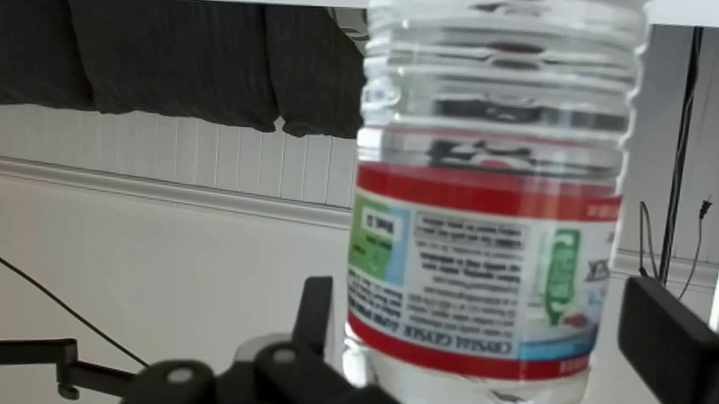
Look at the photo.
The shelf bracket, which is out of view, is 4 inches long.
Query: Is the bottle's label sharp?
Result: No, it's somewhat blurry
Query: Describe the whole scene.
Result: A clear plastic bottle with a red and white label is close to the camera, between the dark fingers of a gripper. The view appears upside down, with dark cushions or fabric at the top left and a pale wall with paneling and trim behind. Dark cables are visible on both sides.
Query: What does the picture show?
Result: A clear plastic bottle with a red and white label sits between black gripper fingers in front of a pale wall.
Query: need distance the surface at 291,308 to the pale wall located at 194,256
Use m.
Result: 0.40 m
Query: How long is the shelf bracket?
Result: 4 inches
